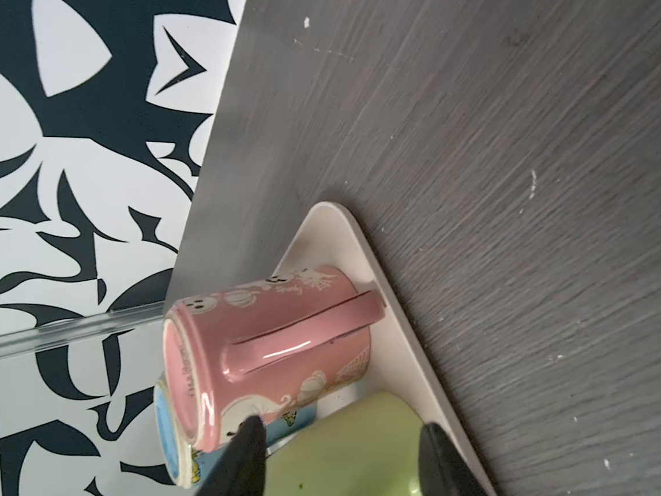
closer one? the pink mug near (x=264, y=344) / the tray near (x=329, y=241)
The pink mug
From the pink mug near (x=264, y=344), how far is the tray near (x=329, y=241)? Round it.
Around 10 centimeters
